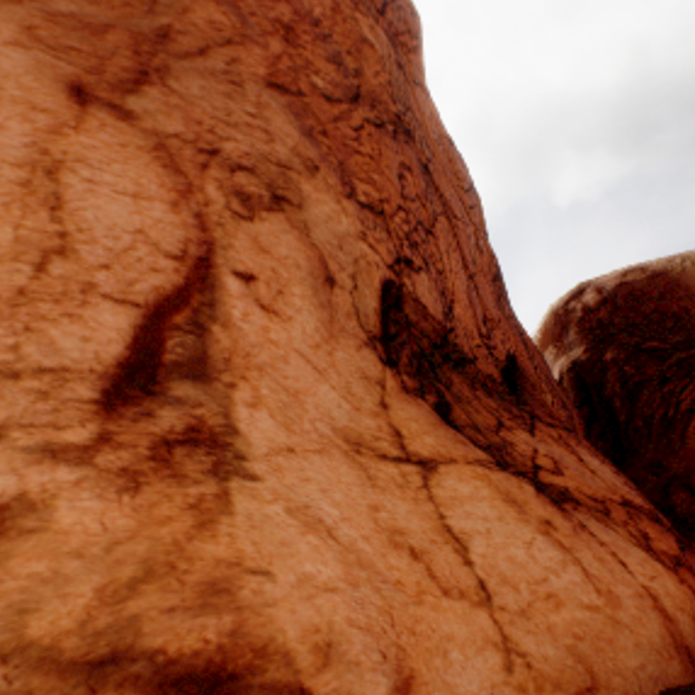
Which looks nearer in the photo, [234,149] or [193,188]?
[193,188]

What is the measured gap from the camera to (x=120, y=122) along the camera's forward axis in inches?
313

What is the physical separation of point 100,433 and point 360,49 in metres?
8.35

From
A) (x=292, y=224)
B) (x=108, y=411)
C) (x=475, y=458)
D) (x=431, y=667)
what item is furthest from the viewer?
(x=292, y=224)

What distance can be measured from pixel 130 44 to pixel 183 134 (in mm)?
1587

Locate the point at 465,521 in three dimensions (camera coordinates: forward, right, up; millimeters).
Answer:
(6727, 1065, -1565)

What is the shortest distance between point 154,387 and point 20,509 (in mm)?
1503

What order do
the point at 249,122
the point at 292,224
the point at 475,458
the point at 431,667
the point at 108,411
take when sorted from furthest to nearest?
the point at 249,122 > the point at 292,224 > the point at 475,458 > the point at 108,411 > the point at 431,667

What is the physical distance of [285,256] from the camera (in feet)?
26.3

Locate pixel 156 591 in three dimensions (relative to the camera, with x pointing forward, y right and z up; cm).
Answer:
(498, -121, -158)

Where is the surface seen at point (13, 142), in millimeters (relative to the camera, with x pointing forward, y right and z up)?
(7121, -2715, 1635)

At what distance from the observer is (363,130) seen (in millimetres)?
10788

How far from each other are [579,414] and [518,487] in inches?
460

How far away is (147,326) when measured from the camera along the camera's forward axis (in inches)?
259

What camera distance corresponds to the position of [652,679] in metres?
6.23

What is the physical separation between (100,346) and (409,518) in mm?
2779

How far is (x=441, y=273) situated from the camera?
36.2ft

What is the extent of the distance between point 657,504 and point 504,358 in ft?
27.1

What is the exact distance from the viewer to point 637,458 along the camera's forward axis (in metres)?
18.3

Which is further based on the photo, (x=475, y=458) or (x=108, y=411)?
(x=475, y=458)

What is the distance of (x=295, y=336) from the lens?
7.54m

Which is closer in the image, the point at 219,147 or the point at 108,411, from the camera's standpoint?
the point at 108,411

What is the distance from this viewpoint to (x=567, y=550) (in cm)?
700
